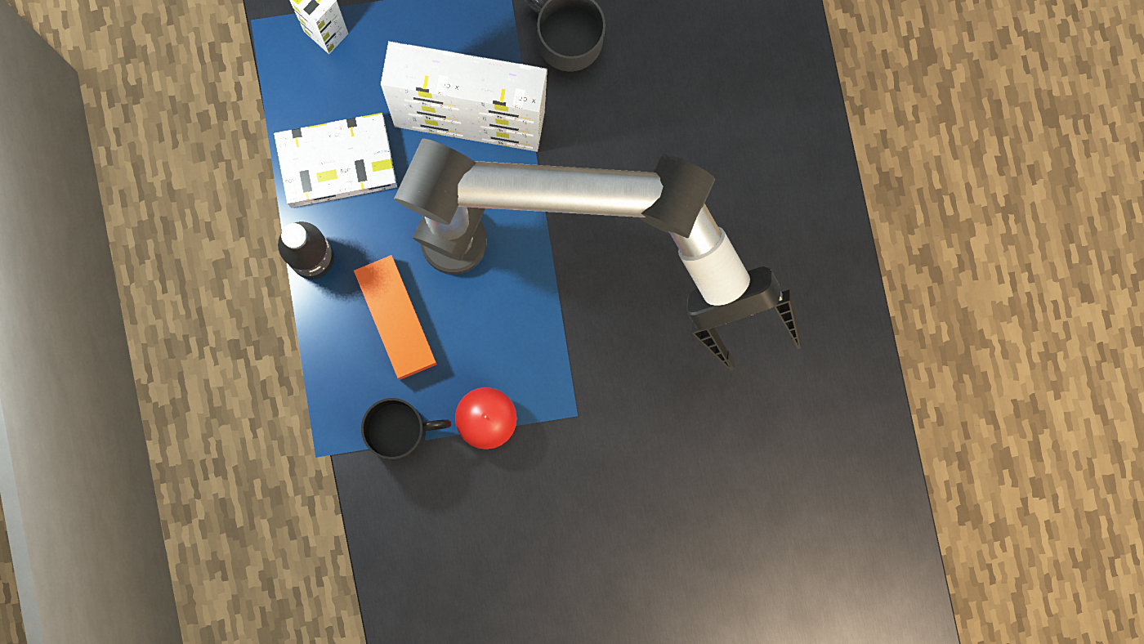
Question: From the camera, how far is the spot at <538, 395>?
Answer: 2.87m

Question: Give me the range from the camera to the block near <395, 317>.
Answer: 2.84m

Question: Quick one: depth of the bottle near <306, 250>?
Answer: 2.71m

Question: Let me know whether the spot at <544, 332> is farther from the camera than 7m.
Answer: no

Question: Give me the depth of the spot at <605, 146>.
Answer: 2.91m

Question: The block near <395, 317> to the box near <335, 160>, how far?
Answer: 0.22m

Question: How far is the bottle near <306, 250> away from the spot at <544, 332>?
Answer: 0.36m

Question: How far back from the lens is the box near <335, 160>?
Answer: 2.85m

